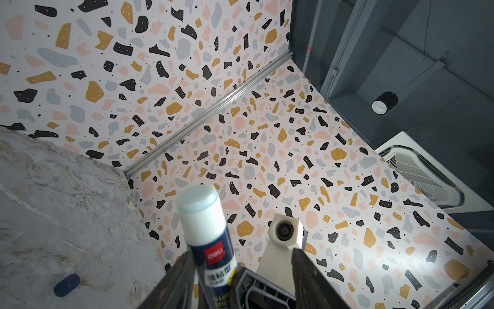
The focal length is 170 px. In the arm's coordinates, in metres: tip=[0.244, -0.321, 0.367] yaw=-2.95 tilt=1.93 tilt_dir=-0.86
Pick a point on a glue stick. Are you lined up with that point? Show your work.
Glue stick: at (206, 234)
Going straight down, the gripper lands: below the image
Gap right in the image ~ -0.024 m
Gap up in the image ~ -0.002 m
Image right, in the arm's axes = (cos(yaw), sin(yaw)) = (cos(-2.95), sin(-2.95)) = (-0.982, -0.190)
Image up, in the arm's axes = (-sin(yaw), cos(yaw)) = (0.190, -0.982)
Move = gap right * image right + gap up * image up = -0.024 * (-0.982, -0.190) + (-0.002) * (0.190, -0.982) = (0.023, 0.007) m
Goal = tip + move = (0.244, -0.321) + (0.023, 0.007) = (0.267, -0.314) m
Distance to move = sqrt(0.023**2 + 0.007**2) = 0.024 m
Lined up (within 0.02 m)? 0.024 >= 0.02, so no
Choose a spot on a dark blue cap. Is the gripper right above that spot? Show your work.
Dark blue cap: at (67, 285)
Going straight down, the gripper lands: below the image
Gap right in the image ~ -0.100 m
Gap up in the image ~ 0.251 m
Image right, in the arm's axes = (cos(yaw), sin(yaw)) = (cos(-2.95), sin(-2.95)) = (-0.982, -0.190)
Image up, in the arm's axes = (-sin(yaw), cos(yaw)) = (0.190, -0.982)
Move = gap right * image right + gap up * image up = -0.100 * (-0.982, -0.190) + 0.251 * (0.190, -0.982) = (0.146, -0.227) m
Goal = tip + move = (0.244, -0.321) + (0.146, -0.227) = (0.390, -0.548) m
Distance to move = sqrt(0.146**2 + (-0.227)**2) = 0.270 m
Lined up (within 0.02 m)? 0.270 >= 0.02, so no
